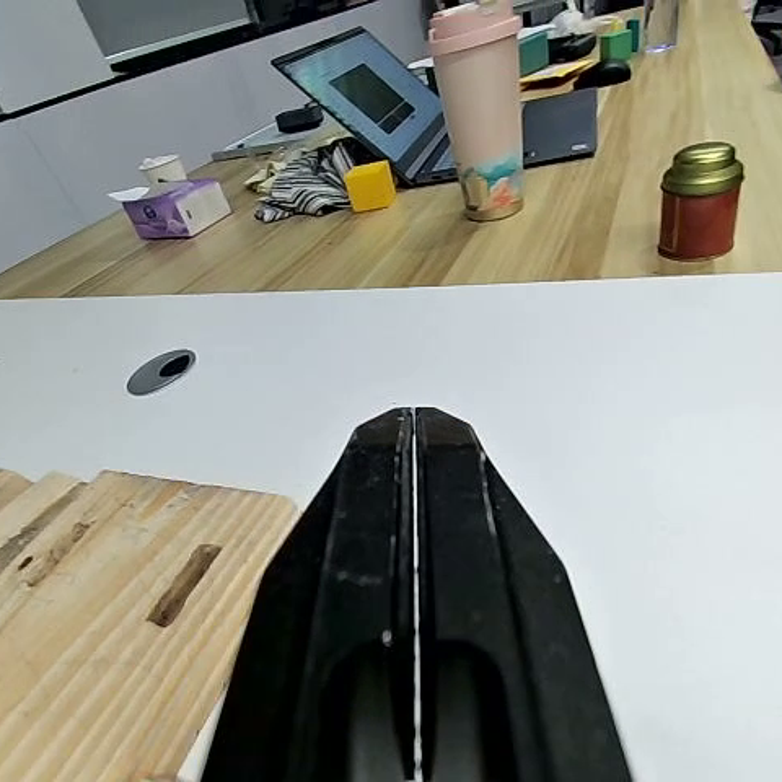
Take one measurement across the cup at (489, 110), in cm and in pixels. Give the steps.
Physical span ≈ 7.5 cm
Edge pixels: (443, 111), (519, 110)
Apparent span = √((519 − 443)² + (111 − 110)²) = 76 px
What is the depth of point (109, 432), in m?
0.365
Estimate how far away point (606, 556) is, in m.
0.203
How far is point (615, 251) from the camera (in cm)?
40.2
